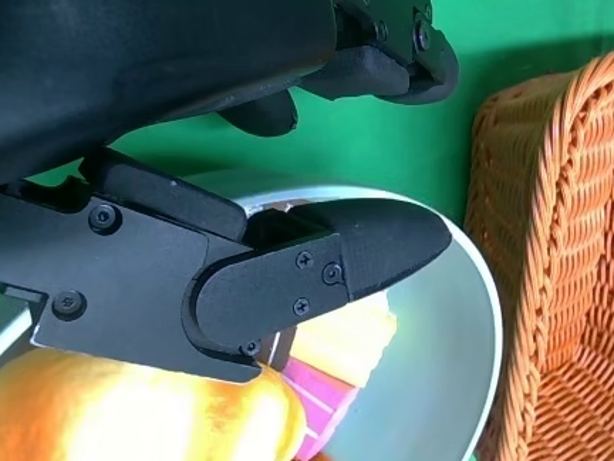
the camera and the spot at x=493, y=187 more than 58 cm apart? No
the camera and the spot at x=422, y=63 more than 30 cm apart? No
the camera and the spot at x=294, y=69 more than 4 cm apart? Yes
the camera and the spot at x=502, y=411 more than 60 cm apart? No
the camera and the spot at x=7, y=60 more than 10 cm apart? No
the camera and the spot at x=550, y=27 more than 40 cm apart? No
